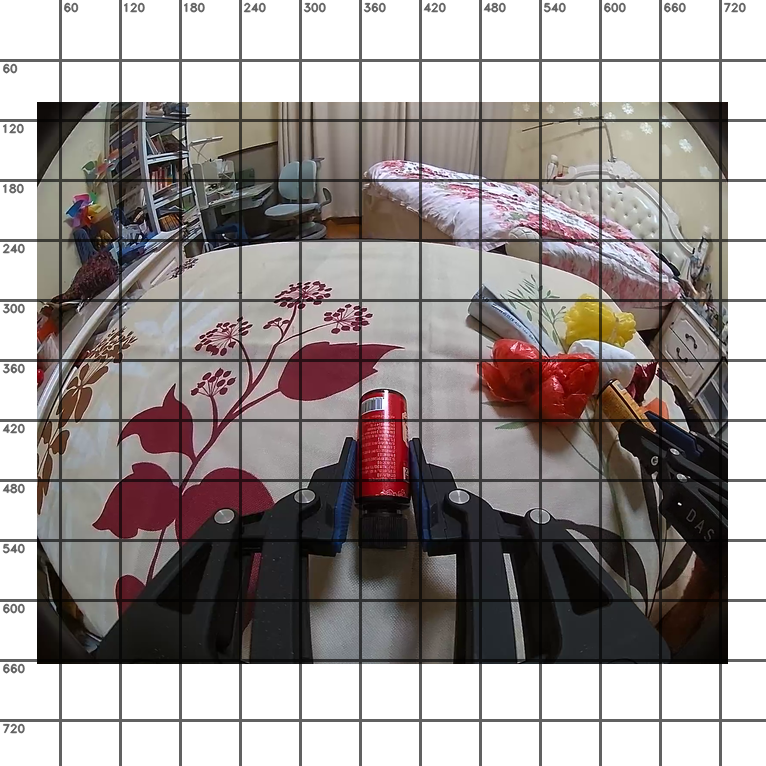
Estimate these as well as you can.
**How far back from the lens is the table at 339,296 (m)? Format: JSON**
{"result_m": 0.237}

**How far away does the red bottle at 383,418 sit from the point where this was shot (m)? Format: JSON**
{"result_m": 0.112}

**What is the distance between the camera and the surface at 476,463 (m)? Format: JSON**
{"result_m": 0.130}

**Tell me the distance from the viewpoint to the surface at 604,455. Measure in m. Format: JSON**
{"result_m": 0.128}

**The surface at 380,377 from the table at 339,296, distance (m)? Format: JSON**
{"result_m": 0.109}

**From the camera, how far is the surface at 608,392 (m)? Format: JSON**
{"result_m": 0.140}

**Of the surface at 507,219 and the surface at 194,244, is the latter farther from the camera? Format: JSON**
{"result": true}

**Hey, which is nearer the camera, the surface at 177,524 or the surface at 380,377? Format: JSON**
{"result": "surface at 177,524"}

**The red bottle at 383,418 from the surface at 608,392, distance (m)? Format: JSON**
{"result_m": 0.164}

